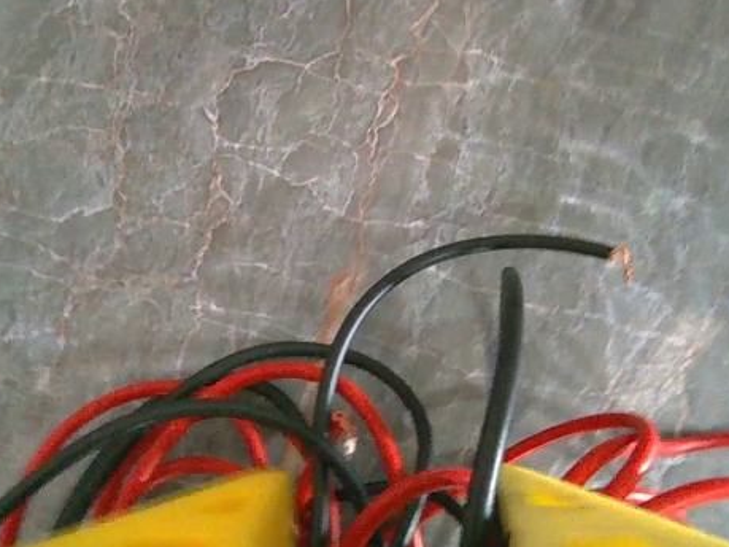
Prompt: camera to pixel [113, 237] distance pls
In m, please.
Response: Approx. 0.140m

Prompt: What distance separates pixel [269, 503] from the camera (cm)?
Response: Approx. 8.8cm

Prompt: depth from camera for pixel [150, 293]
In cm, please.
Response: Approx. 13.9cm

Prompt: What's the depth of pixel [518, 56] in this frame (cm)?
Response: Approx. 14.7cm

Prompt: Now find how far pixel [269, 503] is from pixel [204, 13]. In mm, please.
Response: Approx. 111mm

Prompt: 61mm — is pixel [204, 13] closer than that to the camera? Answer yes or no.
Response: No

